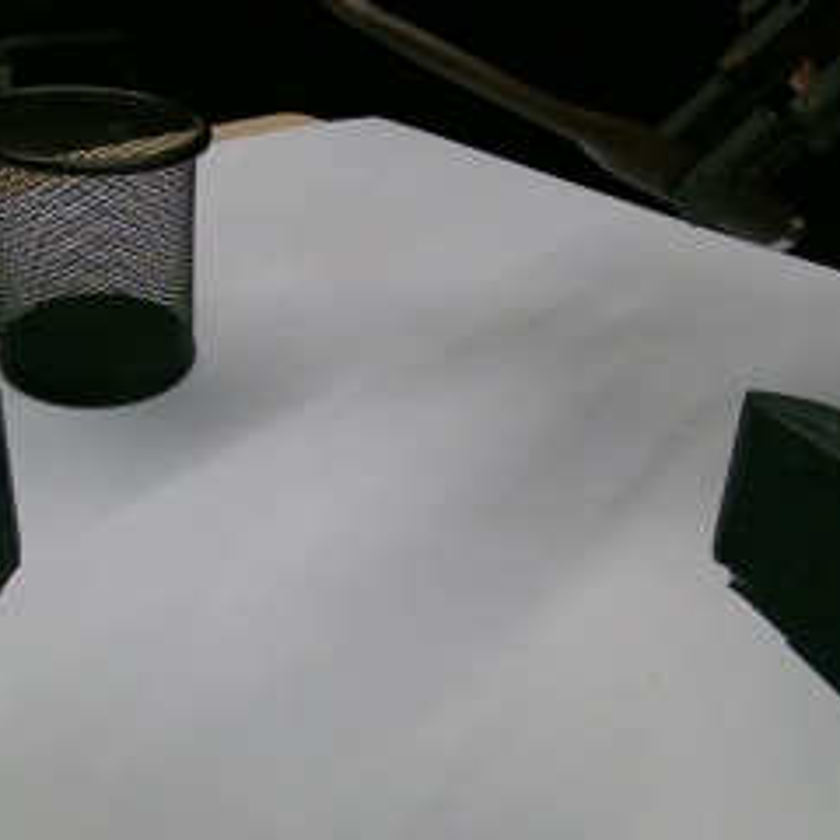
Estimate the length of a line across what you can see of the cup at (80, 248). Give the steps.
Actual size ≈ 12.7 cm
Endpoints: (80, 89), (80, 404)
Size in the image = 404 − 89 = 315 px
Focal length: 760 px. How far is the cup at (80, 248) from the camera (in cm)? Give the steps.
Distance = focal length × actual size / size in the image = 760 × 12.7 / 315 = 30.6 cm
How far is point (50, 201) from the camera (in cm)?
24.8
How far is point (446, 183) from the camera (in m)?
0.555
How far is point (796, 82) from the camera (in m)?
0.279
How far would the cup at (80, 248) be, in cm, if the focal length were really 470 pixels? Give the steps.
Distance = focal length × actual size / size in the image = 470 × 12.7 / 315 = 18.9 cm
